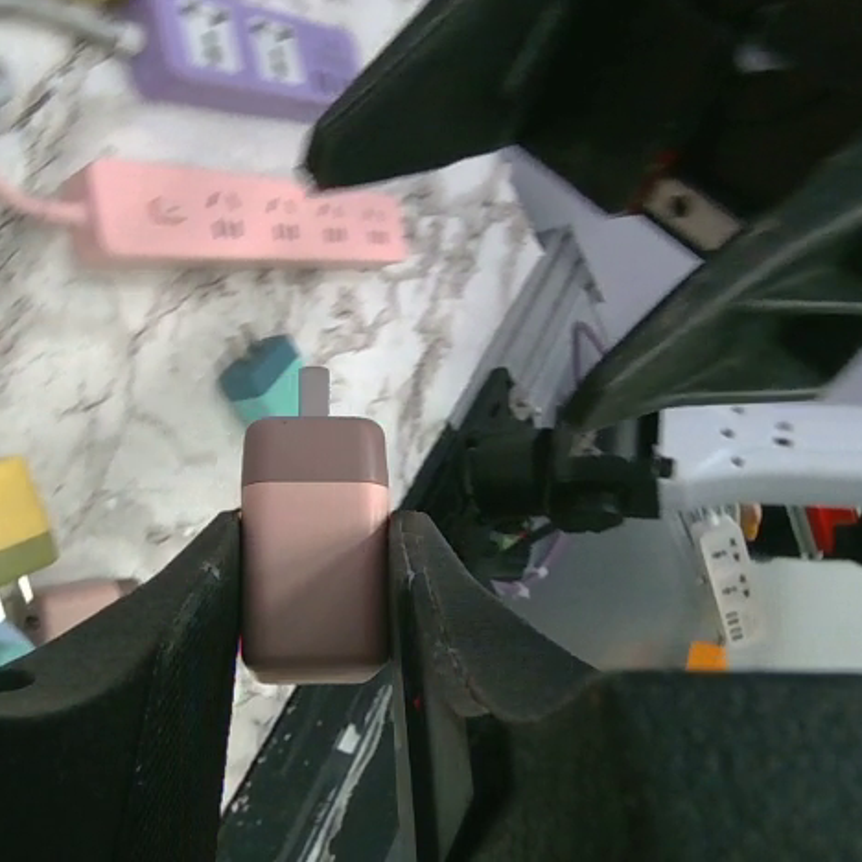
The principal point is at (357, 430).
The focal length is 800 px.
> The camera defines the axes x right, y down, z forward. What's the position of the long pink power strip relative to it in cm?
(-8.8, -10.1, 36.9)
